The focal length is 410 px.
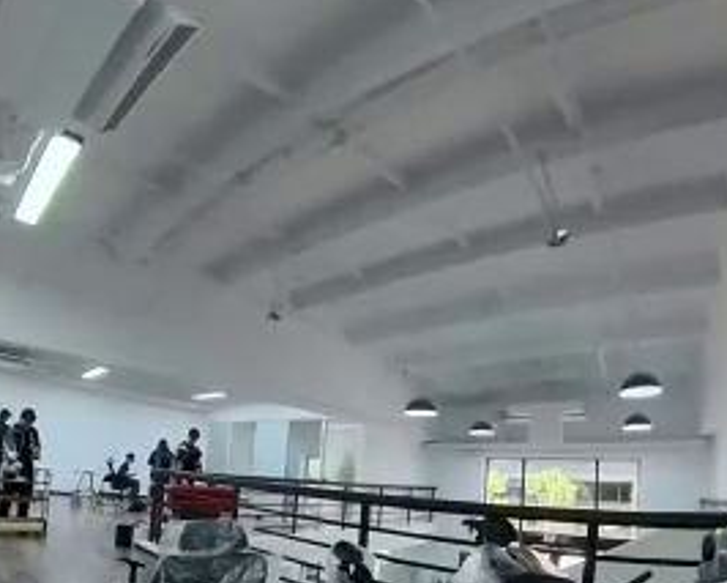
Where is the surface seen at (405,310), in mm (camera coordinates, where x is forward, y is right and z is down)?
(5732, 564, 246)

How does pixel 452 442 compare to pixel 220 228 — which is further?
pixel 452 442

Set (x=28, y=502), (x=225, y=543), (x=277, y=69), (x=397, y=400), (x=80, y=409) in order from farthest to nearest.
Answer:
(x=397, y=400) > (x=80, y=409) > (x=28, y=502) > (x=277, y=69) > (x=225, y=543)

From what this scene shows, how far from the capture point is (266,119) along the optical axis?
9.490 ft

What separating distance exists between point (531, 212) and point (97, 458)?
5.850 meters

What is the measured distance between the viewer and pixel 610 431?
223.18 inches

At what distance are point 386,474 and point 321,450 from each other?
0.927 meters

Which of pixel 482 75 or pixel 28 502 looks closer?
pixel 482 75

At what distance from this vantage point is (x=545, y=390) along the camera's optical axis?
5.906m

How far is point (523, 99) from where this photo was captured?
297.9cm

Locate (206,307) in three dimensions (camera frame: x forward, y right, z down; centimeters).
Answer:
(484.5, -188.3, 14.1)

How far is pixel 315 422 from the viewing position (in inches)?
203.81

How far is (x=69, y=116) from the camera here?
69.87 inches

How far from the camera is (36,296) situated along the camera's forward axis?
3288mm

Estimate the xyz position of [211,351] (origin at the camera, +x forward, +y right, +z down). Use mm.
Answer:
(4694, -1787, 668)

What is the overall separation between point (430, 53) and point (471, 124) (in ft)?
2.723

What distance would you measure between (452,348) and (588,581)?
4275mm

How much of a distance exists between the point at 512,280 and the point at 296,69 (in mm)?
3524

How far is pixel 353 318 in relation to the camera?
19.036 ft

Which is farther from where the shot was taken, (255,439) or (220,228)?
(255,439)

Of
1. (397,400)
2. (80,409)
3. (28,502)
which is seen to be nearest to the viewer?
(28,502)

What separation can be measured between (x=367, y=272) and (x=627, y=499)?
16.044 ft

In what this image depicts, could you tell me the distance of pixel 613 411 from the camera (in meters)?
5.821
